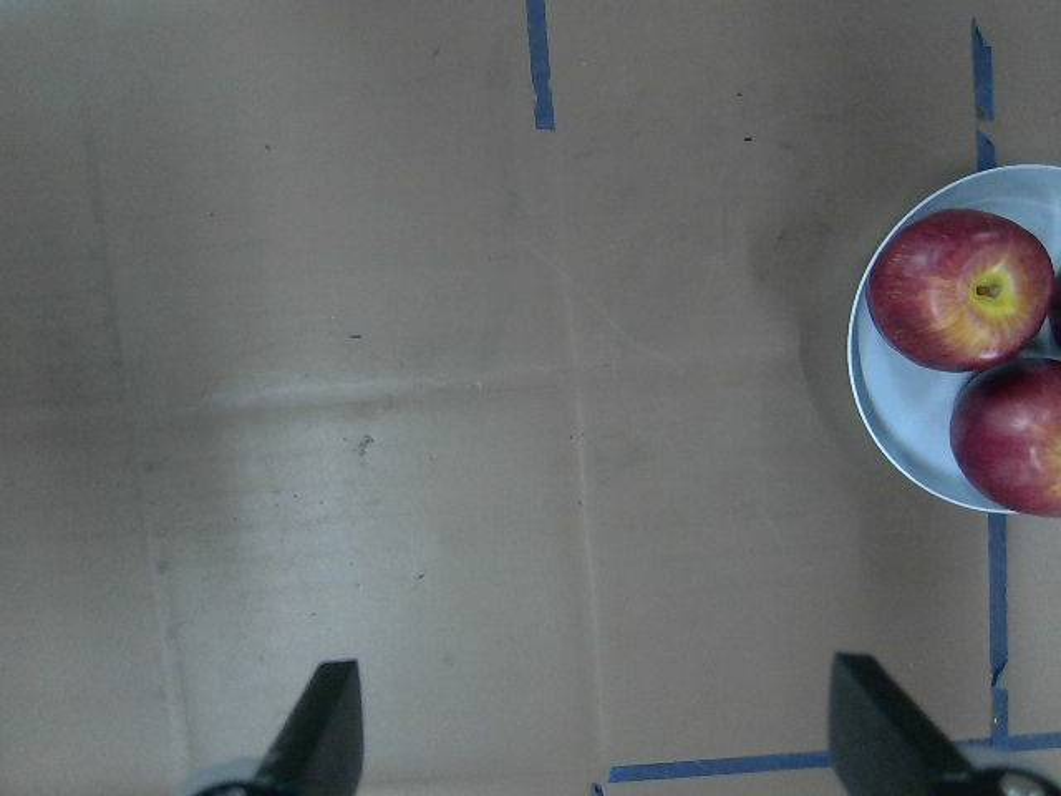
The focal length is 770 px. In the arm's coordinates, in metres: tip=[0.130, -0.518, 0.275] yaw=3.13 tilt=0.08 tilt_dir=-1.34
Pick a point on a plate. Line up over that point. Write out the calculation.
Plate: at (904, 398)
Going straight down, the gripper lands at: (566, 484)
Offset right in the picture ≈ 0.182 m
Offset up in the picture ≈ 0.045 m
Picture right, in the arm's axes = (cos(yaw), sin(yaw)) = (cos(3.13), sin(3.13)) = (-1.000, 0.012)
Picture up, in the arm's axes = (-sin(yaw), cos(yaw)) = (-0.012, -1.000)
Move = offset right * picture right + offset up * picture up = 0.182 * (-1.000, 0.012) + 0.045 * (-0.012, -1.000) = (-0.183, -0.043) m
New position = tip + move = (0.130, -0.518) + (-0.183, -0.043) = (-0.053, -0.561) m
Length of the move = sqrt((-0.183)^2 + (-0.043)^2) = 0.188 m
Lined up already (within 0.02 m)? 0.188 >= 0.02, so no
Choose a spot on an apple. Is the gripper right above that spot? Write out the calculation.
Apple: at (959, 289)
Going straight down, the gripper lands at: (566, 484)
Offset right in the picture ≈ 0.178 m
Offset up in the picture ≈ 0.097 m
Picture right, in the arm's axes = (cos(yaw), sin(yaw)) = (cos(3.13), sin(3.13)) = (-1.000, 0.012)
Picture up, in the arm's axes = (-sin(yaw), cos(yaw)) = (-0.012, -1.000)
Move = offset right * picture right + offset up * picture up = 0.178 * (-1.000, 0.012) + 0.097 * (-0.012, -1.000) = (-0.179, -0.095) m
New position = tip + move = (0.130, -0.518) + (-0.179, -0.095) = (-0.049, -0.613) m
Length of the move = sqrt((-0.179)^2 + (-0.095)^2) = 0.203 m
Lined up (within 0.02 m)? 0.203 >= 0.02, so no
